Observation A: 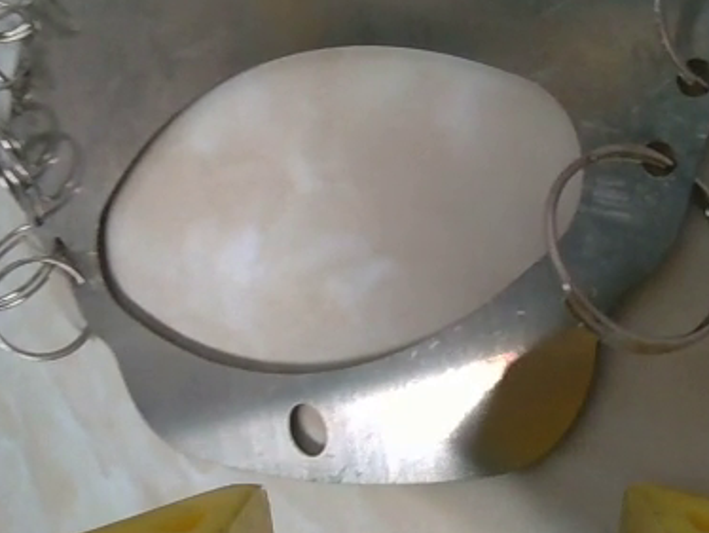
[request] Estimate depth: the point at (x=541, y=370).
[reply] 98 mm
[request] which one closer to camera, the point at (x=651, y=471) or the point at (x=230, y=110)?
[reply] the point at (x=651, y=471)
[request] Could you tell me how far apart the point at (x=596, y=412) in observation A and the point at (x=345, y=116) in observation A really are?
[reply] 58 mm
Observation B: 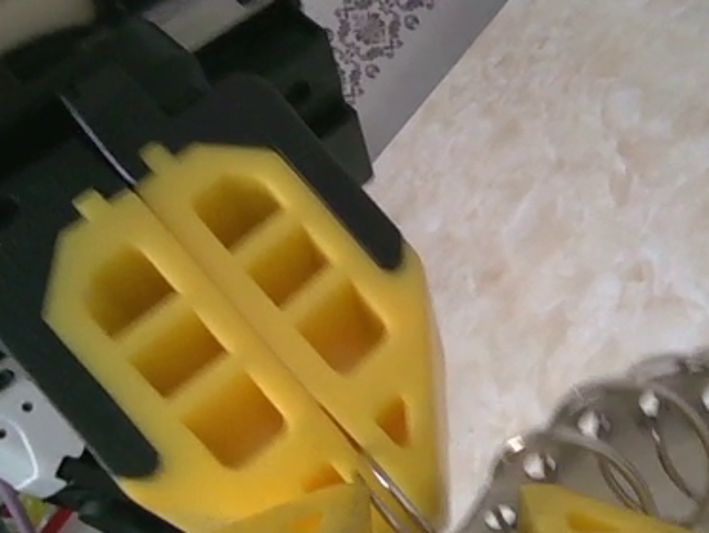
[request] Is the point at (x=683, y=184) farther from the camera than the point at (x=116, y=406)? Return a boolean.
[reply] true
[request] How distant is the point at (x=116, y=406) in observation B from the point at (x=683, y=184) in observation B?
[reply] 340 mm
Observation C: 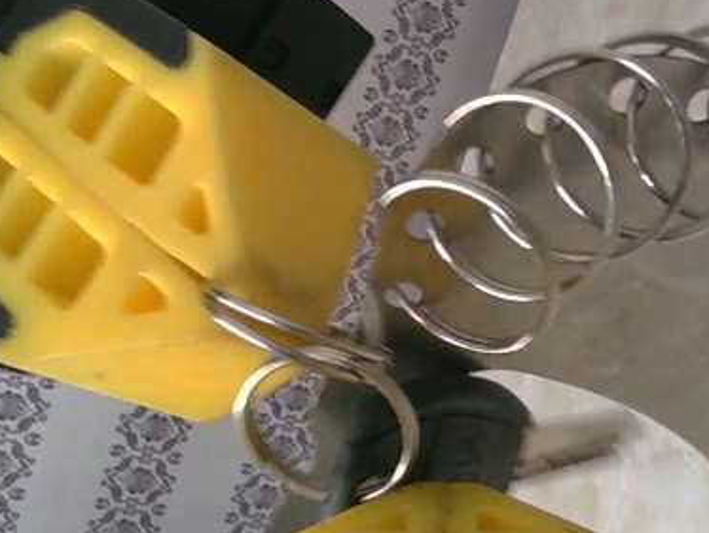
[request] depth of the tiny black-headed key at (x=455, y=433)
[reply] 90 mm
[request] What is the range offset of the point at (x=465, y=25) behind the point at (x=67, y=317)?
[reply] 645 mm
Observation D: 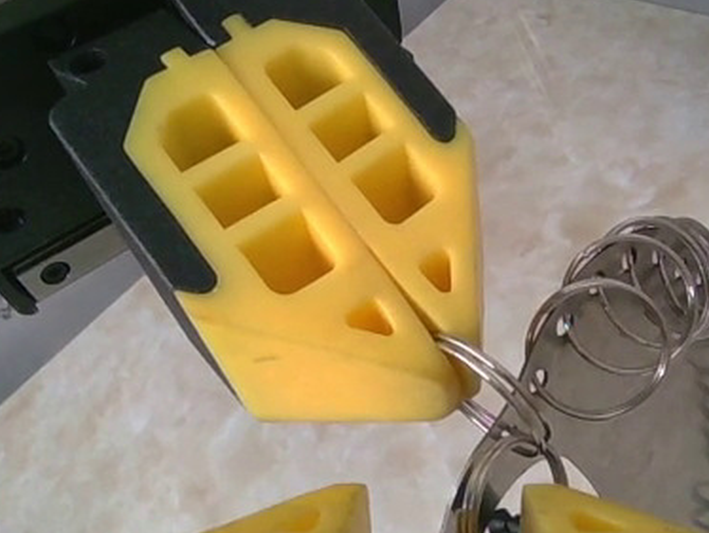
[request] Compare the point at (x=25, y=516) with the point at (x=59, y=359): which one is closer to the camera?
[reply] the point at (x=25, y=516)
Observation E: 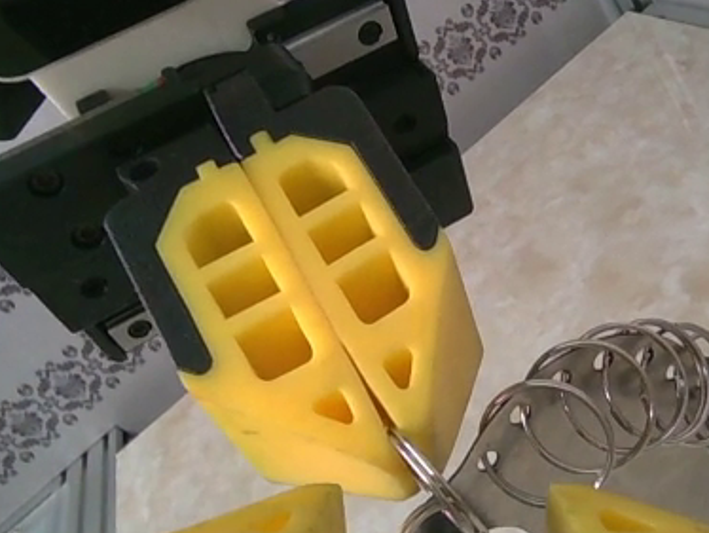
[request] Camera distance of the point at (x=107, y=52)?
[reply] 160 mm
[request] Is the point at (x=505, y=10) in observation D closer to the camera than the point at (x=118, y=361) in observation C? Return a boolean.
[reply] false
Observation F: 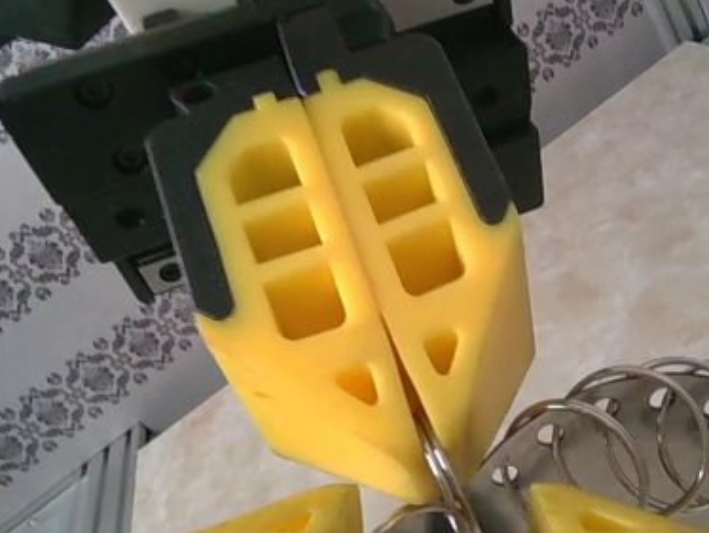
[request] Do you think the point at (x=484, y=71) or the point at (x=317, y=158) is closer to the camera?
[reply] the point at (x=317, y=158)
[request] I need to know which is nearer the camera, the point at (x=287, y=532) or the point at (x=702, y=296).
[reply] the point at (x=287, y=532)
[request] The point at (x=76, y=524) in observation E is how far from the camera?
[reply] 759 mm
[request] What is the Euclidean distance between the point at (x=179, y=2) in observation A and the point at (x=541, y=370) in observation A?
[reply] 96 mm
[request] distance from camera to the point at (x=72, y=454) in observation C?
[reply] 779 mm
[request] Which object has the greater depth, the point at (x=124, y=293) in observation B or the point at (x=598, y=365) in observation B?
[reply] the point at (x=598, y=365) in observation B
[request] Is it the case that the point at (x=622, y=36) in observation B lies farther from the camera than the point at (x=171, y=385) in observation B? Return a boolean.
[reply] true
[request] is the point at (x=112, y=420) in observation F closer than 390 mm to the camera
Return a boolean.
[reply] false
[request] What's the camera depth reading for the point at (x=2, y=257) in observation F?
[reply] 738 mm
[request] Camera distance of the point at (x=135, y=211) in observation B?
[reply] 109 mm
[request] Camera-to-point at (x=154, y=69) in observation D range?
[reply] 119 mm
